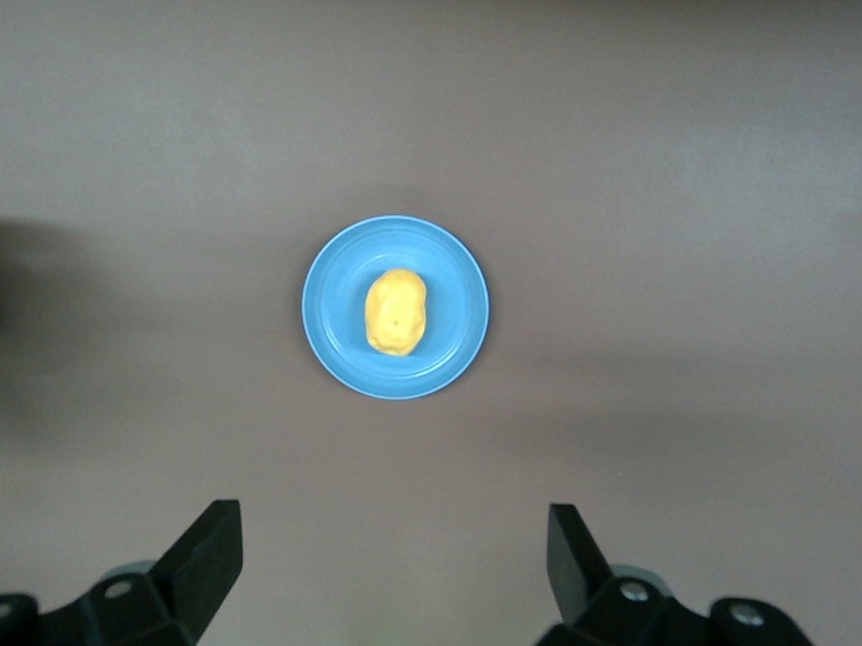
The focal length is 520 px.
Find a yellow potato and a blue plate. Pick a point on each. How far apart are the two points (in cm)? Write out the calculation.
Yellow potato: at (396, 295), depth ≈ 52.4 cm
Blue plate: at (384, 242), depth ≈ 55.9 cm
Offset across the image ≈ 6.0 cm
Depth offset = 55.9 - 52.4 = 3.5 cm
Total distance = sqrt(offset across the image^2 + depth offset^2) = sqrt(6.0^2 + 3.5^2) = 6.9 cm
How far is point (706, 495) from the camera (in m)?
0.616
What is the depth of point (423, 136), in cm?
55.1
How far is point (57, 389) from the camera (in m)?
0.598
